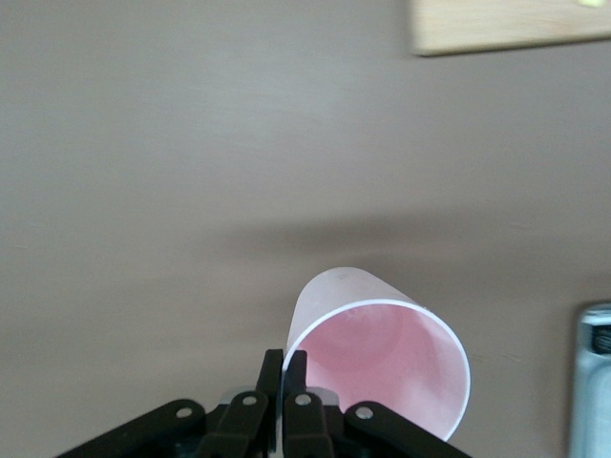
* **point <405, 189> depth from viewpoint:** 34 cm.
* **point <11, 231> camera distance:** 34 cm.
* **depth to point <246, 292>:** 36 cm.
* **camera-to-point <435, 305> distance:** 36 cm.
* **point <99, 151> camera depth:** 33 cm.
